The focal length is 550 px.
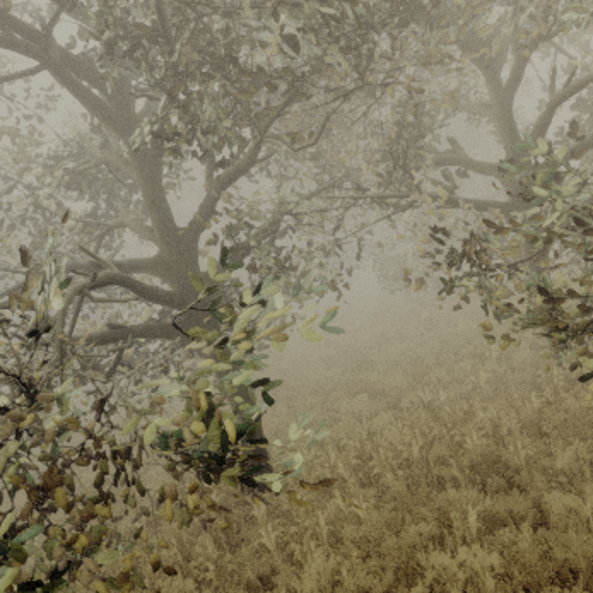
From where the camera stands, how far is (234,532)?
24.2ft

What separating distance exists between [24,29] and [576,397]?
346 inches

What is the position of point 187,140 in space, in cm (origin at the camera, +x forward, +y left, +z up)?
(668, 130, 188)

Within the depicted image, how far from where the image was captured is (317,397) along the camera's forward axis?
528 inches

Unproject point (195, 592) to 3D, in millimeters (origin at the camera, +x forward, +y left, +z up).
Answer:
(6022, 1075, -3206)

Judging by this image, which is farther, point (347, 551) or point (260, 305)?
point (347, 551)

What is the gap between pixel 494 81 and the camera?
890cm

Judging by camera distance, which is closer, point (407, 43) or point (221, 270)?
point (407, 43)

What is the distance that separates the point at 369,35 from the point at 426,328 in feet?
36.0

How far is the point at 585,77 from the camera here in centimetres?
726

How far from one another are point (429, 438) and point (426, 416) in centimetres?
53

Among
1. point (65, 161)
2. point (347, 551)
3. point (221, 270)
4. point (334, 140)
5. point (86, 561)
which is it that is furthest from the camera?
point (334, 140)

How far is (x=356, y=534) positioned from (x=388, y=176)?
5.54 m

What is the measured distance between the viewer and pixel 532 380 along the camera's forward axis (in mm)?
9084

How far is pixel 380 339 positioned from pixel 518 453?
11.1 meters

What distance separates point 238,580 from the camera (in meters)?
6.50

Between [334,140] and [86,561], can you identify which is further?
[334,140]

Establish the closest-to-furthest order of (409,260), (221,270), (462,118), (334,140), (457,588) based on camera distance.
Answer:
(457,588) < (221,270) < (334,140) < (409,260) < (462,118)

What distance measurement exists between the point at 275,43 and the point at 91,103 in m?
3.44

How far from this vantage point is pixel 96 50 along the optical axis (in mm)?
6288

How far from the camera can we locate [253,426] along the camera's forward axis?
4414mm

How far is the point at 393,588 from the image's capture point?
206 inches

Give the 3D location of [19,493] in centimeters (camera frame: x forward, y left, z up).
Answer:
(1470, 718, -513)
